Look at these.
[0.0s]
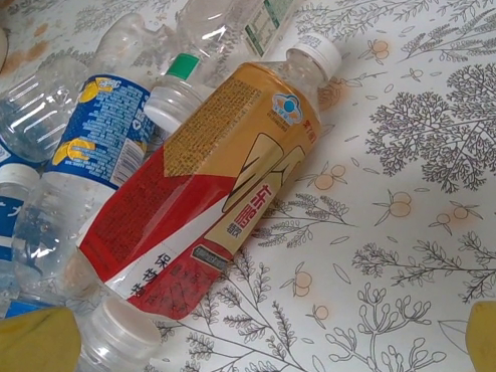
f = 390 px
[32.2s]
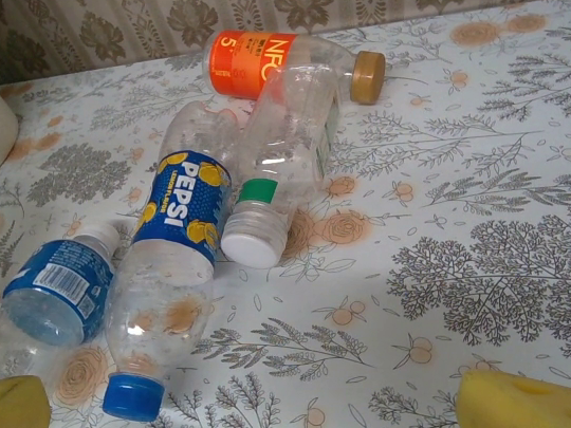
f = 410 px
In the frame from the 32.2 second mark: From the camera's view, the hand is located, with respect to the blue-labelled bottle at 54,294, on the right.
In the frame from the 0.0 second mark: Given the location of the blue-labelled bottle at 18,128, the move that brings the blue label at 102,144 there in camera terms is 8.6 cm to the left, 1.6 cm up and 4.7 cm forward.
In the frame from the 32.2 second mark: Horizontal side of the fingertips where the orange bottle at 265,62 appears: right
